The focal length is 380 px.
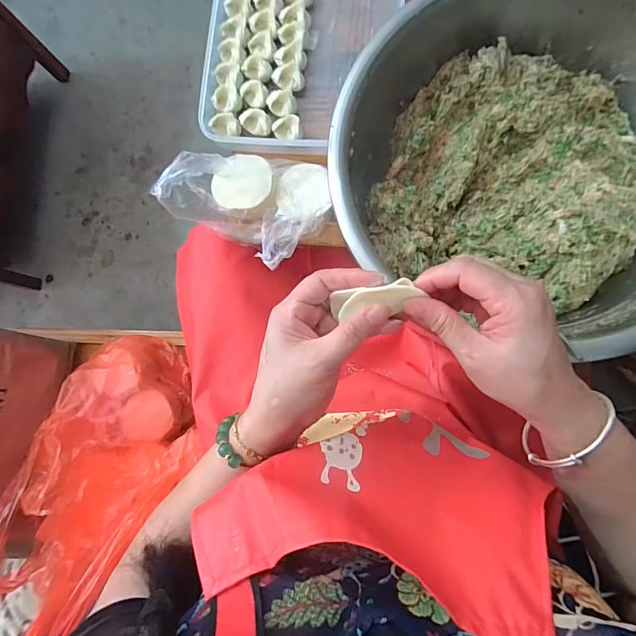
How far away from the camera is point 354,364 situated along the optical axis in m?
0.53

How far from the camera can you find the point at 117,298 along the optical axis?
44.13 inches

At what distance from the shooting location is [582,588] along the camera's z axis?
8.60 inches

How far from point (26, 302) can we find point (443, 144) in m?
1.22

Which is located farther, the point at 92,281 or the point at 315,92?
the point at 92,281

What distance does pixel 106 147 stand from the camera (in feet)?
3.81

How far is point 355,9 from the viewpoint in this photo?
525 millimetres

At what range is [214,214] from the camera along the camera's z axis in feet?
1.58

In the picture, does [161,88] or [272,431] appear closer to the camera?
[272,431]

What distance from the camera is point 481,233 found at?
1.383ft

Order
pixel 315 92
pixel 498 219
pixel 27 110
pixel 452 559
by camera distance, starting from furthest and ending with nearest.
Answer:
1. pixel 27 110
2. pixel 315 92
3. pixel 498 219
4. pixel 452 559

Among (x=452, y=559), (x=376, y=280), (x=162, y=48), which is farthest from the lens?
(x=162, y=48)

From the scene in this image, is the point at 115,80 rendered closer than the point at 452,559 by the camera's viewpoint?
No

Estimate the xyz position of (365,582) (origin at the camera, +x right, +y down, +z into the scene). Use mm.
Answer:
(27, 152, 217)

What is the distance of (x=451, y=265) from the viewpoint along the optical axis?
24.7 centimetres

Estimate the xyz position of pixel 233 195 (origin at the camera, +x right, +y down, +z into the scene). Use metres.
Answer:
(-0.110, -0.159, 0.487)

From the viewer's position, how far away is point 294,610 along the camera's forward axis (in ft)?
0.67

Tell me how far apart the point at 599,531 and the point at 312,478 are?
0.22m

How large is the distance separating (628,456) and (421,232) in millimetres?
262

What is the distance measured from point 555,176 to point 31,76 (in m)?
1.39

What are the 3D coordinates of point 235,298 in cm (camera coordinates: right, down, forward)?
(-11.4, -2.7, 52.1)

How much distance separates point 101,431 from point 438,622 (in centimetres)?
50.8

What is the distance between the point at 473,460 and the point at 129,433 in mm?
481
